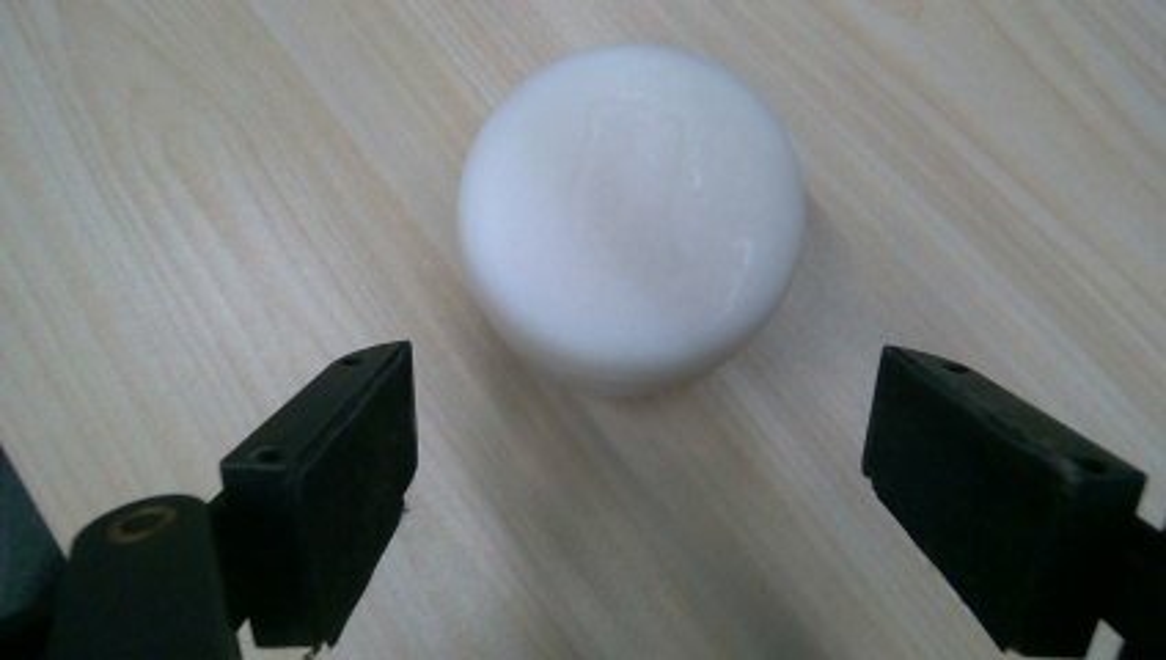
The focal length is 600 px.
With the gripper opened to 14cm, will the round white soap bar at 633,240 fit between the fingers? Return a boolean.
true

